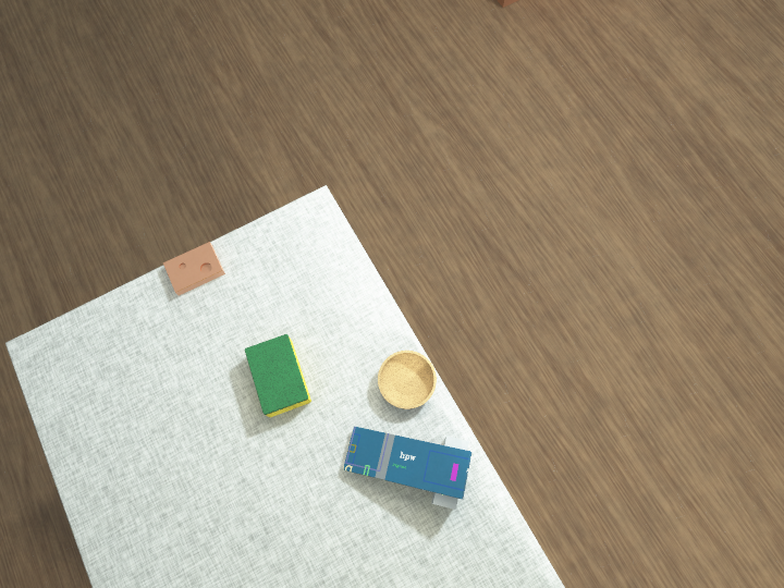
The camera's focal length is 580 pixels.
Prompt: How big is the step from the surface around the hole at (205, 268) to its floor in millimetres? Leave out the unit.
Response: 6

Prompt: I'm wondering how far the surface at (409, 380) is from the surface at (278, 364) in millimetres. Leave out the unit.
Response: 198

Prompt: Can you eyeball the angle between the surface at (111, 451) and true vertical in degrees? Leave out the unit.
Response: 90

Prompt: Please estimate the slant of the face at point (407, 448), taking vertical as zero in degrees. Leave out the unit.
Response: 74

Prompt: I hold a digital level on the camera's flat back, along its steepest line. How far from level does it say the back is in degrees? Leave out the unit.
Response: 19

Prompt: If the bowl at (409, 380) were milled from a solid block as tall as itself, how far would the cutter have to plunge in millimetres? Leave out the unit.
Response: 21

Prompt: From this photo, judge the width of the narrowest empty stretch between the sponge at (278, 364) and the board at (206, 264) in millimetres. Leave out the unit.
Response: 141

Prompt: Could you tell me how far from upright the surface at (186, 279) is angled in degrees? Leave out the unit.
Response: 89

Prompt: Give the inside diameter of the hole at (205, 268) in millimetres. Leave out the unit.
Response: 19

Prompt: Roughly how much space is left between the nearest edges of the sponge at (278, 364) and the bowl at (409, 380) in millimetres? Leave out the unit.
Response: 102

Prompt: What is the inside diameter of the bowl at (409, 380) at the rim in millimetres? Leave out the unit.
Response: 79

